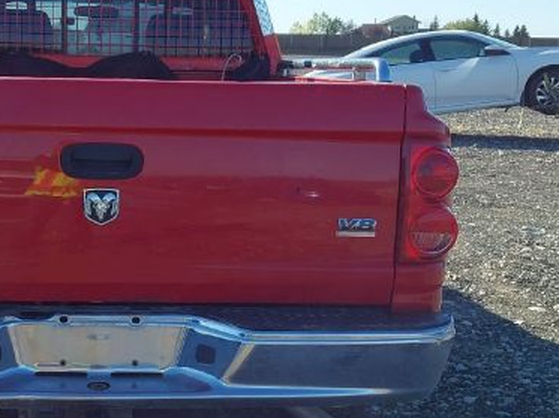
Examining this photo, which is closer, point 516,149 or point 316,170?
point 316,170

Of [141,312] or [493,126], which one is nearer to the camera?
[141,312]

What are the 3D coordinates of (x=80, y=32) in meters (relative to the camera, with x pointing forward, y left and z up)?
(5.32, 1.11, 0.99)

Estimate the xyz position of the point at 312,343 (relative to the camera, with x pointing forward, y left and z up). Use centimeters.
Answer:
(295, -10, -41)

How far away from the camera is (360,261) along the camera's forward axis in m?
3.11

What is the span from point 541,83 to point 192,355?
512 inches

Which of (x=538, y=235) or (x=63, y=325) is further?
(x=538, y=235)

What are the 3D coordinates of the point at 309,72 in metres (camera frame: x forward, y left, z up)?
(5.31, -0.15, 0.74)

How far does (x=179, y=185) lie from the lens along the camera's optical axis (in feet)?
9.66

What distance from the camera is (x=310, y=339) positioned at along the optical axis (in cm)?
295

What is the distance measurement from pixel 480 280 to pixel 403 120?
3735 mm

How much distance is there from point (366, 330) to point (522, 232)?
541 centimetres

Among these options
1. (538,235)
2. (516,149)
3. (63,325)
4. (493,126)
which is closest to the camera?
(63,325)

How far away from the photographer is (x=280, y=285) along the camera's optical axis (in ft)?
10.1

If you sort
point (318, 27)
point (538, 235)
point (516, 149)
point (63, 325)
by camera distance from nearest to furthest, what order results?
point (63, 325) → point (538, 235) → point (516, 149) → point (318, 27)

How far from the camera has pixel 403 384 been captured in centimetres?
308

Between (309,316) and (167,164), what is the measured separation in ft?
2.15

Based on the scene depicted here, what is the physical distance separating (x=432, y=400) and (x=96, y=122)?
232cm

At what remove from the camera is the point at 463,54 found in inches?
578

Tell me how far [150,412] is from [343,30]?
4222 cm

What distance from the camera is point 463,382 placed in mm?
4715

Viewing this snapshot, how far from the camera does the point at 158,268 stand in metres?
2.97

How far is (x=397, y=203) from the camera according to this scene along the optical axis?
10.2 ft
